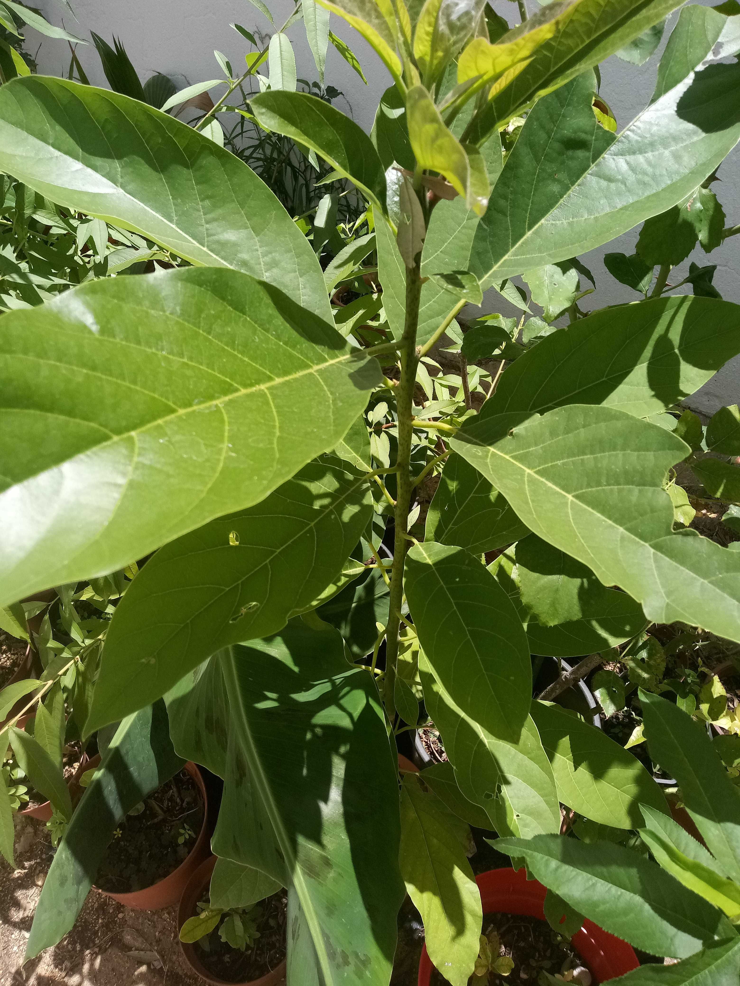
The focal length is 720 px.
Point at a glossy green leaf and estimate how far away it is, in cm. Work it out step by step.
Location: (229, 584)
Endpoints: (87, 728), (365, 479)
Apparent size = √((365 − 87)² + (728 − 479)²) = 373 px
Physical size ≈ 20.8 cm
Distance = focal length × physical size / apparent size = 720 × 20.8 / 373 = 40.2 cm
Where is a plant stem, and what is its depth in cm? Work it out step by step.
Location: (403, 477)
Endpoints: (391, 722), (414, 264)
Apparent size = √((414 − 391)² + (722 − 264)²) = 459 px
Physical size ≈ 29.8 cm
Distance = focal length × physical size / apparent size = 720 × 29.8 / 459 = 46.7 cm
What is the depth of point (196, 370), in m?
0.32
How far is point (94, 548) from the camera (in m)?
0.26
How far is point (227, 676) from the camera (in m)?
0.59
